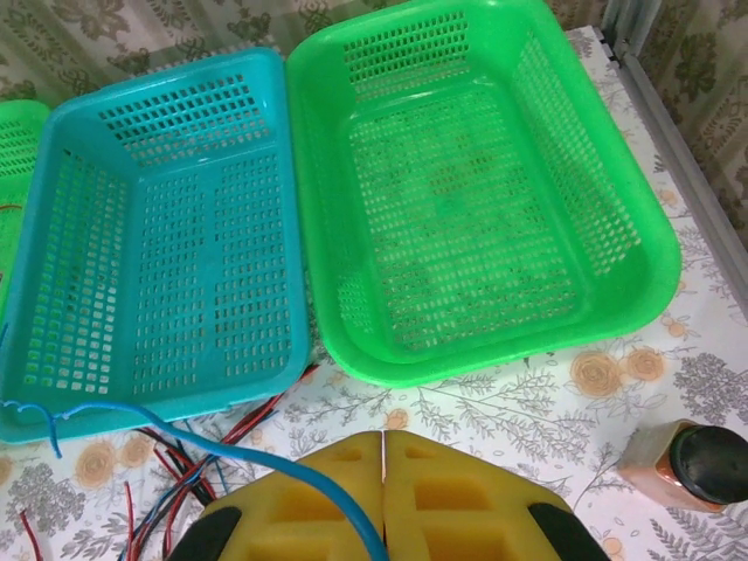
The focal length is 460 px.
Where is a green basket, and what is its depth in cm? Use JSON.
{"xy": [484, 222], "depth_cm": 45.6}
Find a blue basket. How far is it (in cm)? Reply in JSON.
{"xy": [159, 298], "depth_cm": 48.4}
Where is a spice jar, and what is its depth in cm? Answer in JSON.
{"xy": [686, 464], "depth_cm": 26.4}
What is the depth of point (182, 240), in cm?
50.9
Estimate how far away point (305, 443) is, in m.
0.405
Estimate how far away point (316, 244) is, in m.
0.368
